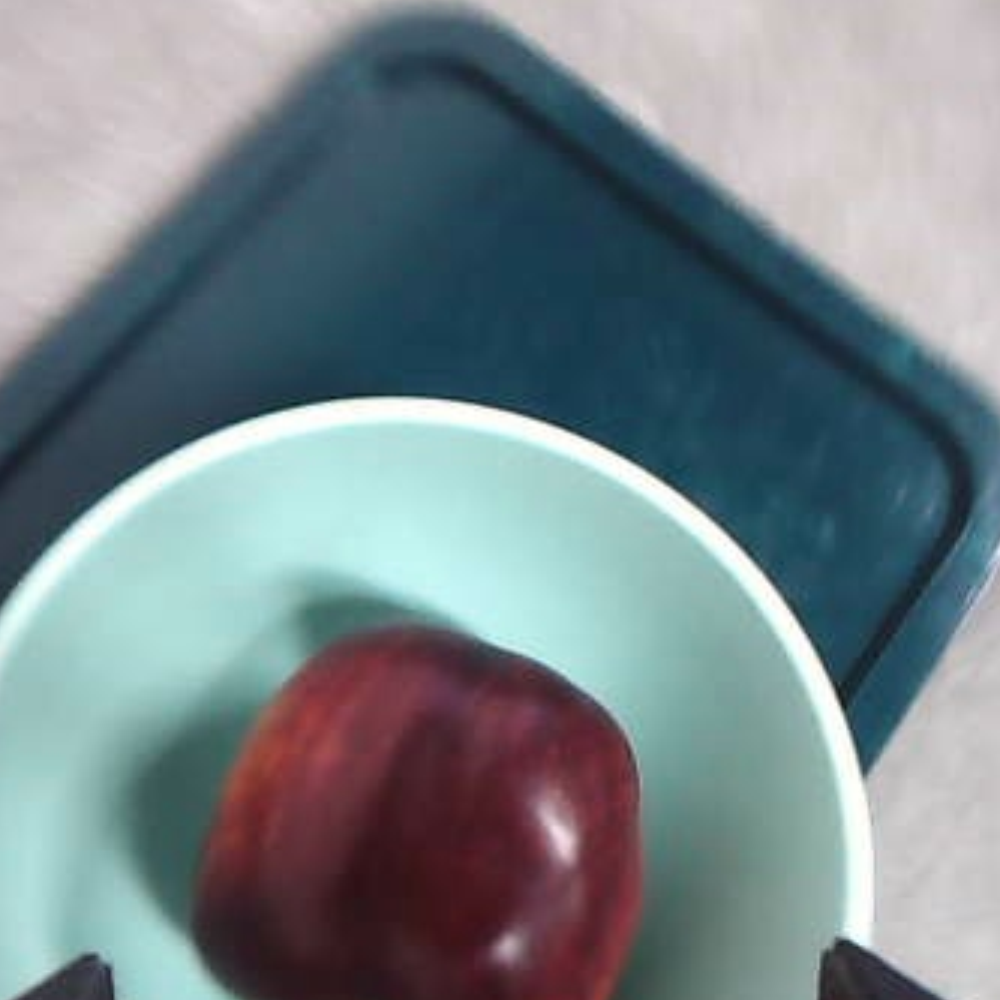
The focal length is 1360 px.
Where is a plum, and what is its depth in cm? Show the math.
Position in the image: (424, 854)
Opposite edges: (228, 773), (636, 933)
Apparent size = sqrt((636 - 228)**2 + (933 - 773)**2) = 438 px
Real size ~ 6.4 cm
Distance from the camera = focal length * real size / apparent size = 1360 * 6.4 / 438 = 19.9 cm
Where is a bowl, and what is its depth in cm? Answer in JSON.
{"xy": [34, 809], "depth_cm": 19.3}
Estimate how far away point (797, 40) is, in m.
0.299
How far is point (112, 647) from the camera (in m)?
0.200
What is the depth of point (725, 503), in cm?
26.2
